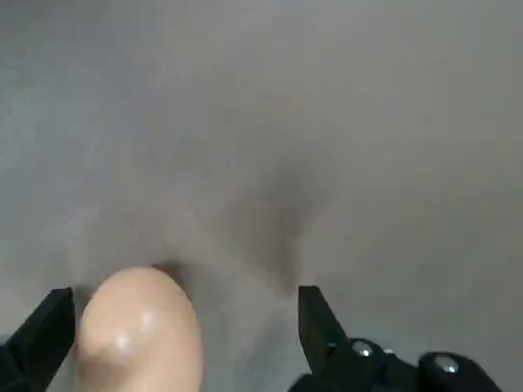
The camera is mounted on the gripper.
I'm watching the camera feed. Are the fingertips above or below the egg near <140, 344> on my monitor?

Above

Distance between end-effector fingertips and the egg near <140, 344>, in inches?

Roughly 1.6 inches

